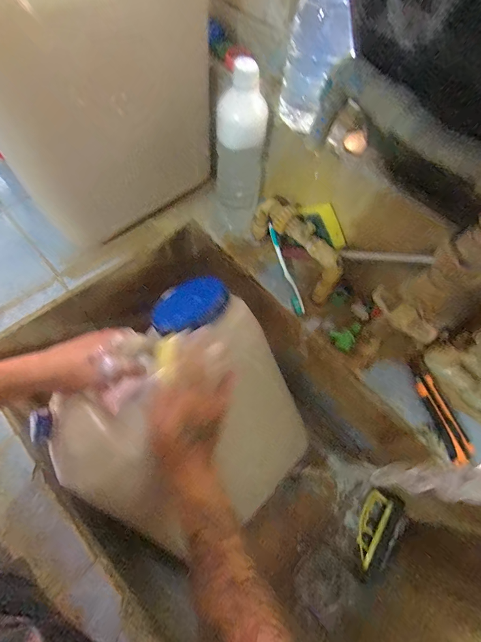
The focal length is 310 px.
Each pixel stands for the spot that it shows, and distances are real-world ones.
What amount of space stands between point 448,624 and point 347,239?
0.564m

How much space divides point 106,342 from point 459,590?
0.609 m

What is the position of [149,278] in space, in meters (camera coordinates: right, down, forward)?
(-0.183, -0.086, 0.629)

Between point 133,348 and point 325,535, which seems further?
point 325,535

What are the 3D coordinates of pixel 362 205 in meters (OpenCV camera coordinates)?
(0.179, -0.169, 0.458)

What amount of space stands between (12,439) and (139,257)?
353mm

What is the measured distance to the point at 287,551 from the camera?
25.41 inches

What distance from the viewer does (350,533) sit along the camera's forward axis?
2.098ft

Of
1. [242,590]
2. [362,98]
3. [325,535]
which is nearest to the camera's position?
[362,98]

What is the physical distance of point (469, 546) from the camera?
0.484m

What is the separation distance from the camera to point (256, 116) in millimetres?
448

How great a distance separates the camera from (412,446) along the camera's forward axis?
2.096 ft

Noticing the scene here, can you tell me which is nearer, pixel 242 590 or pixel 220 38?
pixel 242 590

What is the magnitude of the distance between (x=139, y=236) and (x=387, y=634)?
30.98 inches

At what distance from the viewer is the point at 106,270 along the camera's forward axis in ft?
1.875

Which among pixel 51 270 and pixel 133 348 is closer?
pixel 133 348

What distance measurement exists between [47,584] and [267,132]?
678 millimetres

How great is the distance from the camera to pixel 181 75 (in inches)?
18.17

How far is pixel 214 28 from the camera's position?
51.9 centimetres

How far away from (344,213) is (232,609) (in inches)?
20.11

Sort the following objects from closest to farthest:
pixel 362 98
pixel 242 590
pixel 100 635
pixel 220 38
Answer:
1. pixel 362 98
2. pixel 242 590
3. pixel 100 635
4. pixel 220 38

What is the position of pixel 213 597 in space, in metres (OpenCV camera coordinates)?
(-0.028, 0.279, 0.315)

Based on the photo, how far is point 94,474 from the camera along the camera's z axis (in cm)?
36.4
